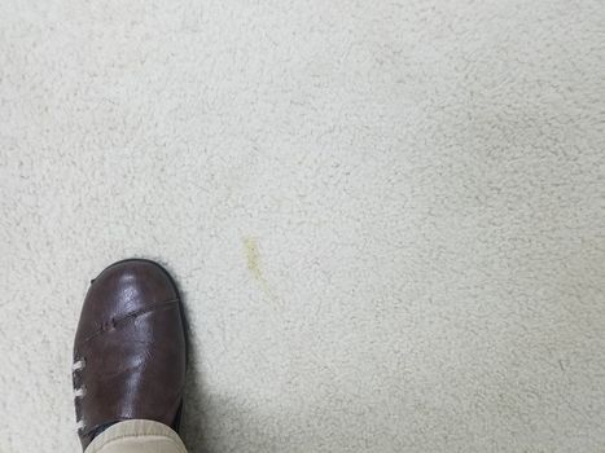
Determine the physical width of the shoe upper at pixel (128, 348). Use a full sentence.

From the image, the width of the shoe upper at pixel (128, 348) is estimated at 10.3 cm.

